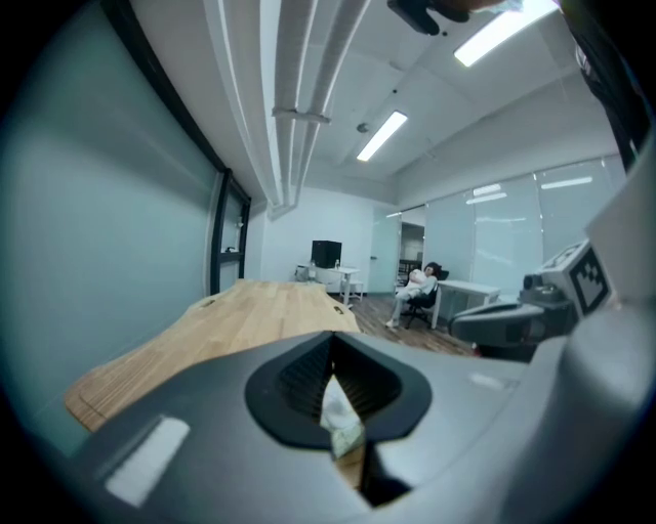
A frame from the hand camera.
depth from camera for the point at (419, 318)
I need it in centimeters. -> 231.3 cm
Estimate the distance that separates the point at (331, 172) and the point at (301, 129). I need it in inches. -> 59.3 in
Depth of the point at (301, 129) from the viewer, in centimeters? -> 239.1 cm
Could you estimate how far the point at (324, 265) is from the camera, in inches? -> 107.2 in
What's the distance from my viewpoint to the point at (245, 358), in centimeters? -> 6.2 cm
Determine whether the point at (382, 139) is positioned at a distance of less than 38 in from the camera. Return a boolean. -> False
